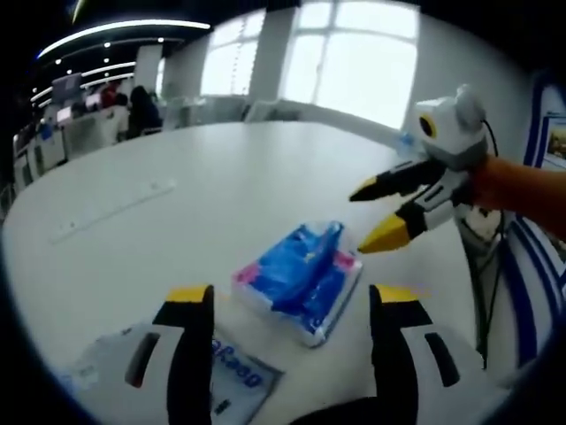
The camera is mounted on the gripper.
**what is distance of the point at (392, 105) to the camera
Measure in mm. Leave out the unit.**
1616

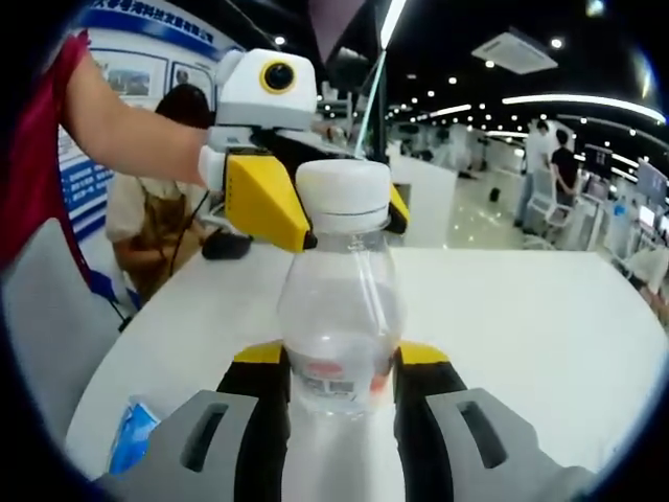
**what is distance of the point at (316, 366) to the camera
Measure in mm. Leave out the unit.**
81

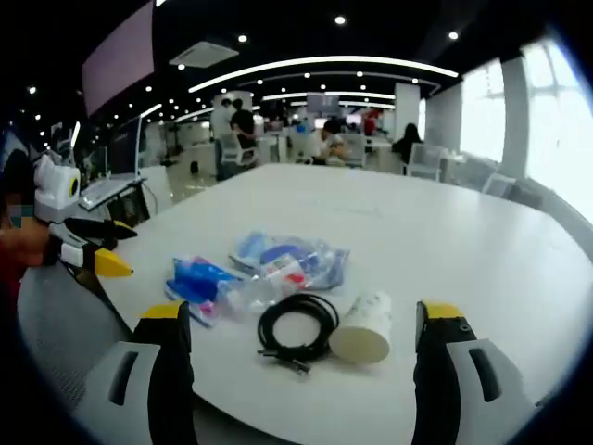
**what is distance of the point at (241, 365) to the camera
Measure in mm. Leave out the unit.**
184

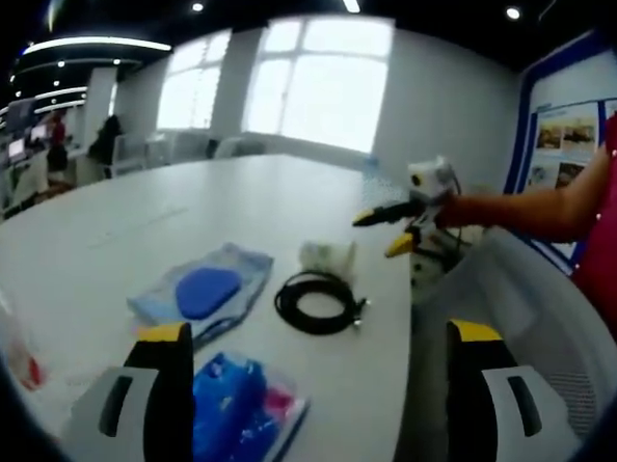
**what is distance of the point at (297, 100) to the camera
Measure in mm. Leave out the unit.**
2310

